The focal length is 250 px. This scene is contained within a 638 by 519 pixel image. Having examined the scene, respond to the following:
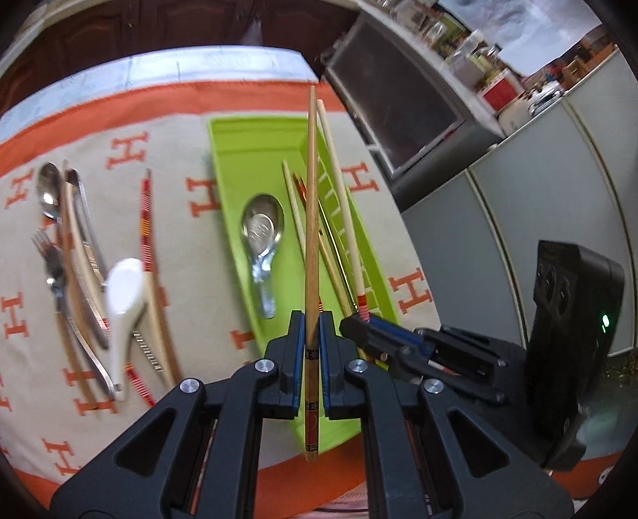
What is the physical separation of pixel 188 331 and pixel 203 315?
18 millimetres

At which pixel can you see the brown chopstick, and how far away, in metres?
[312, 223], 0.137 metres

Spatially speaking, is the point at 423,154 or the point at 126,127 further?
the point at 423,154

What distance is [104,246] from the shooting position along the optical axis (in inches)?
6.08

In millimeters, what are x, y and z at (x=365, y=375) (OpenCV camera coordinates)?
(17, 41, 72)

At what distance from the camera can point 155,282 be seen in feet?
0.533

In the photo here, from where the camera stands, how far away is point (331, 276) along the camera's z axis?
22.5cm

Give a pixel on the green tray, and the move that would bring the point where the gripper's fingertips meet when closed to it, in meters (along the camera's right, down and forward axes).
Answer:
(254, 131), offset (-0.057, -0.154, 0.088)

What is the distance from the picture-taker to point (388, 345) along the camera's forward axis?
113 millimetres

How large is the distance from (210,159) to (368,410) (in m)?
0.244

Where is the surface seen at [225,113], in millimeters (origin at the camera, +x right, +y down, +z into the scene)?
(-103, -163, 247)

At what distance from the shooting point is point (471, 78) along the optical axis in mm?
457

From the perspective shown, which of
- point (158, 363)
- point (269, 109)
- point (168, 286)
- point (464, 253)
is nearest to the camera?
point (158, 363)

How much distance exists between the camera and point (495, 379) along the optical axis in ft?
0.268

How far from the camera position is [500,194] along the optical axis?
0.416m

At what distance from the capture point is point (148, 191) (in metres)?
0.184

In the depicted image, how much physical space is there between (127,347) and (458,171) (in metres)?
0.735

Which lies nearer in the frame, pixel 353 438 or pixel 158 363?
pixel 158 363

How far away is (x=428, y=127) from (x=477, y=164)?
0.520 feet
